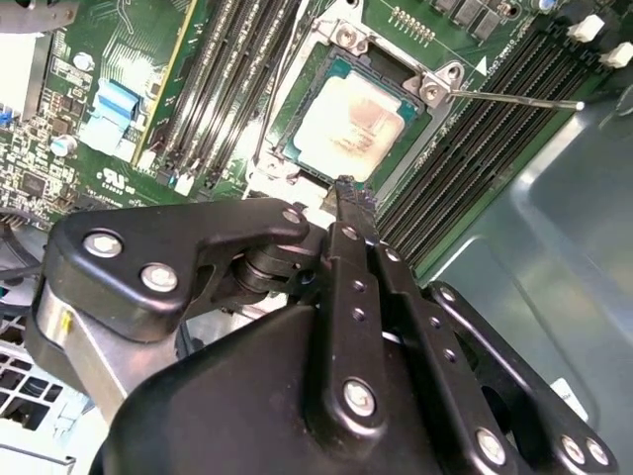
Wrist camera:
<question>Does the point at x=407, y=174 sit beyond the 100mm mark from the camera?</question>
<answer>Yes</answer>
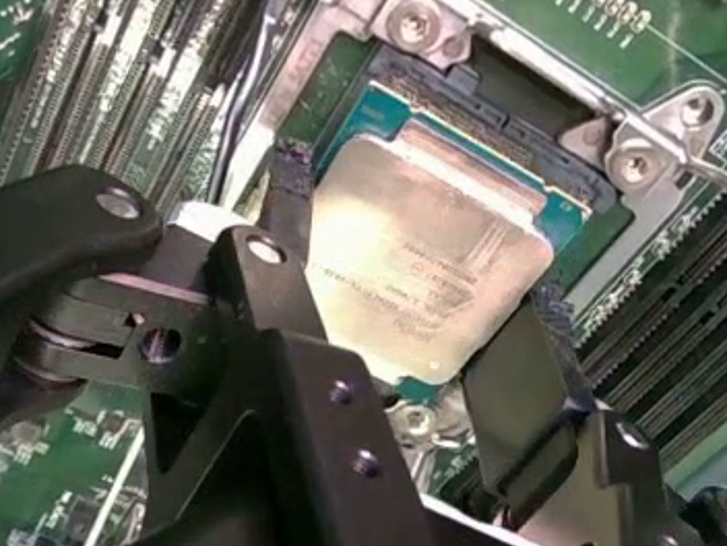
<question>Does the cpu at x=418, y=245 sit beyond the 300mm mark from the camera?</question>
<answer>No</answer>
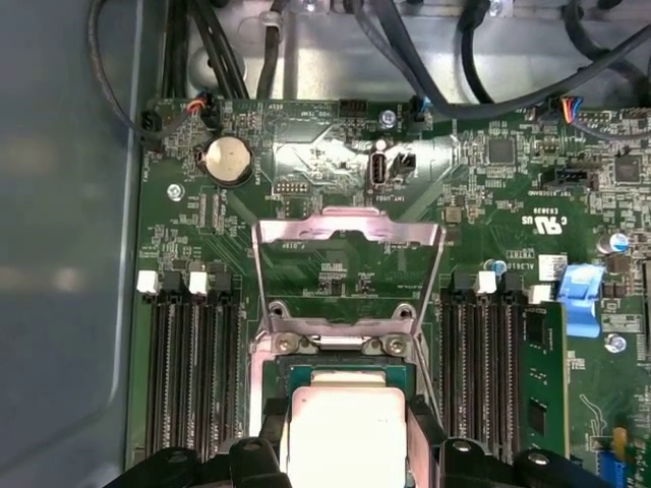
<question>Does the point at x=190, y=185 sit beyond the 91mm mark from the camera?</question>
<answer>Yes</answer>
